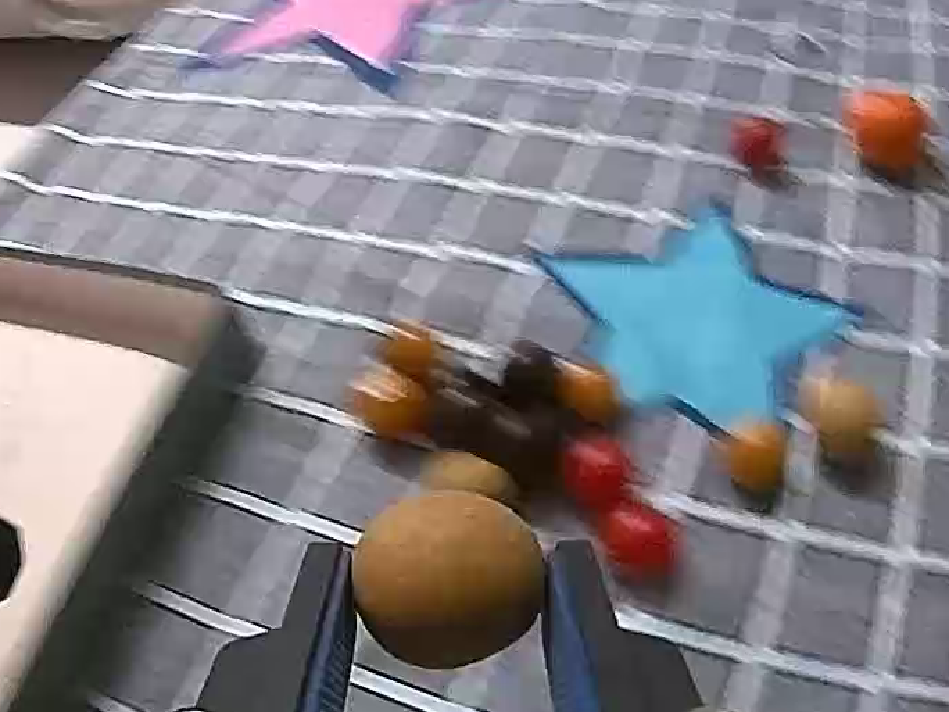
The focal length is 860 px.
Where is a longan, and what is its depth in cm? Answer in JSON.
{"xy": [448, 579], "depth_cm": 10.6}
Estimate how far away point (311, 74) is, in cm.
44.8
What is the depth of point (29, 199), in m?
0.424
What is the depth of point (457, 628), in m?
0.106
